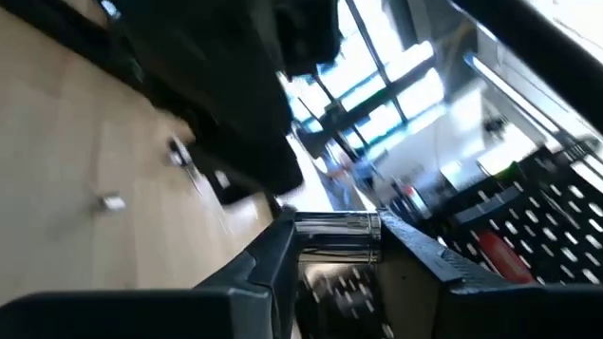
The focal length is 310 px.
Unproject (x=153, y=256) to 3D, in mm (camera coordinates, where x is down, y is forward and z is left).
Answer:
(96, 338, 162)

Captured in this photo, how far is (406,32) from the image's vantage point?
3.835 m

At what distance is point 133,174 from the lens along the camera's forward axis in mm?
385

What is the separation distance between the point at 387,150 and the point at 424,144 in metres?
0.506

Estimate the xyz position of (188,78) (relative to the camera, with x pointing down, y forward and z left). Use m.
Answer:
(-0.030, 0.102, 0.037)

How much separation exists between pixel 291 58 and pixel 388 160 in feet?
14.039

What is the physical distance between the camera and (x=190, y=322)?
3.6 cm

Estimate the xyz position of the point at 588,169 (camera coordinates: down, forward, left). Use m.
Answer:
(0.000, 0.313, -0.301)

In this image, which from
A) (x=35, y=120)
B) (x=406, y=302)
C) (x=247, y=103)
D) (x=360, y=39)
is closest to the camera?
(x=406, y=302)

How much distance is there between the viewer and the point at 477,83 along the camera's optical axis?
4.013 m

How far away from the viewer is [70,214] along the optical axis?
288 millimetres

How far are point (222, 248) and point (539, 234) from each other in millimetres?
394

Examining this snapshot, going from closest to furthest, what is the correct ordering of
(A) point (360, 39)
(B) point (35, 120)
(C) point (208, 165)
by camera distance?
(C) point (208, 165) < (B) point (35, 120) < (A) point (360, 39)

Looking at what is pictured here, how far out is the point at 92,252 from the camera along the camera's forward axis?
0.931 feet

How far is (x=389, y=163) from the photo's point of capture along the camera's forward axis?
427.7 centimetres

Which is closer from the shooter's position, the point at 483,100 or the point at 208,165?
the point at 208,165

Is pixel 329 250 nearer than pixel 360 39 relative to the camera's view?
Yes

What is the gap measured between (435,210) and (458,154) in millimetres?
4278

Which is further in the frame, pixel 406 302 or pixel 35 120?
pixel 35 120

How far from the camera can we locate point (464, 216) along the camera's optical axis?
13.88 inches

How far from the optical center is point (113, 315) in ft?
0.118

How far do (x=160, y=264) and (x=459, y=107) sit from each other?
444.0cm

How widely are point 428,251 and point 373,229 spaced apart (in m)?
0.023
